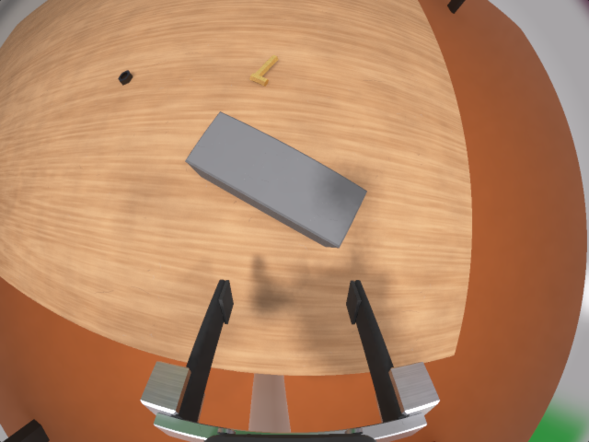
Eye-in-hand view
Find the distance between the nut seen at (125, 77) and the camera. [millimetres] 177
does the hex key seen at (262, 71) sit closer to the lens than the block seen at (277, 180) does no
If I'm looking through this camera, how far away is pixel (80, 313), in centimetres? 15.6
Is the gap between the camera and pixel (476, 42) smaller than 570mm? no
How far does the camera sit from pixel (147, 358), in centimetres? 75.5
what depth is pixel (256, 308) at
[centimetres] 18.0
